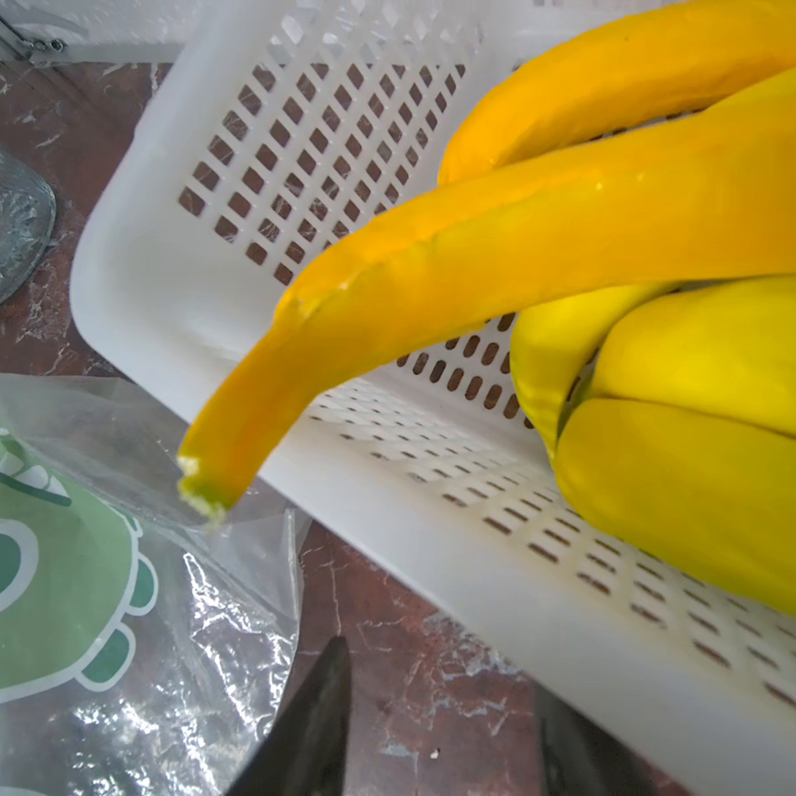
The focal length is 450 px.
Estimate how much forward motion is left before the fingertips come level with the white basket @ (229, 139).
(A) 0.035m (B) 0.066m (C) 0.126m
C
